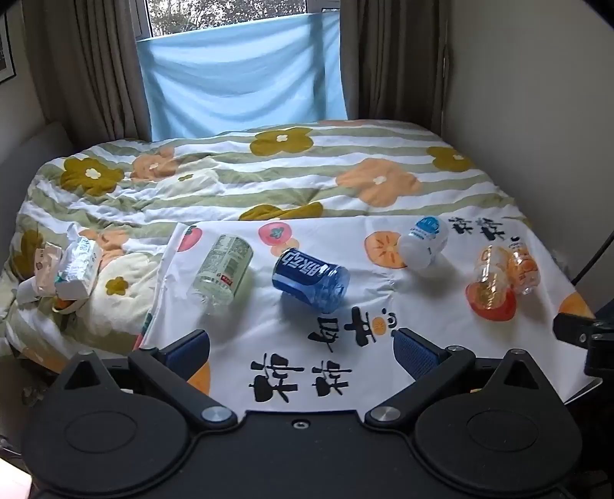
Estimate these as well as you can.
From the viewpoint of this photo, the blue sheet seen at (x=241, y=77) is 128.9 cm away.
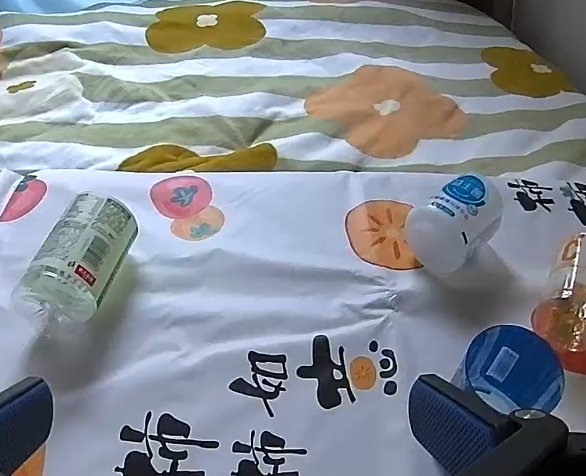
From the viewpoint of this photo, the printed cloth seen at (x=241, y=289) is 43.8 cm away.
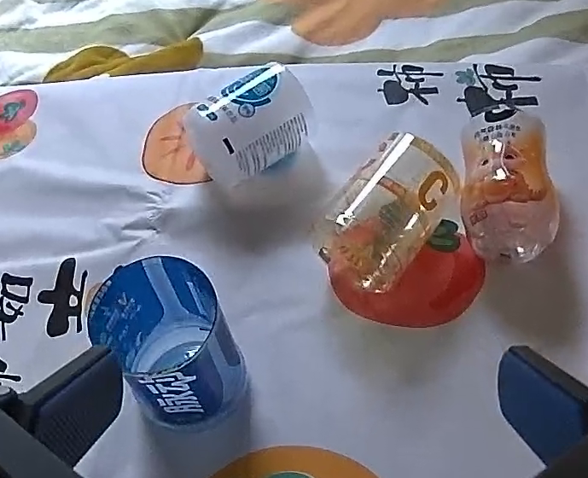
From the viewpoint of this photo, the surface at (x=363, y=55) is 80.4 cm away.
